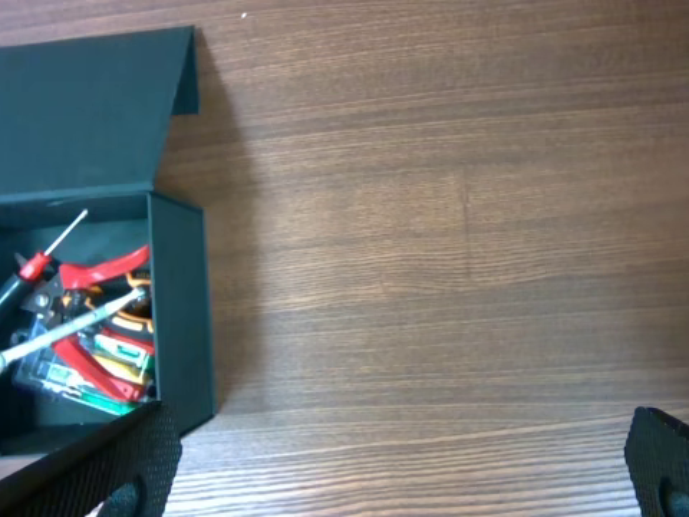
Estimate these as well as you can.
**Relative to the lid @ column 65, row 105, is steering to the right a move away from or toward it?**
Away from.

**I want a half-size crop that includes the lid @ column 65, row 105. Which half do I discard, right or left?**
Right.

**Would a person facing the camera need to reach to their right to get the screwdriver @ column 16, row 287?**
Yes.

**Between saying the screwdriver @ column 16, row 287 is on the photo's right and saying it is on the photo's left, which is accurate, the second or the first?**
The second.

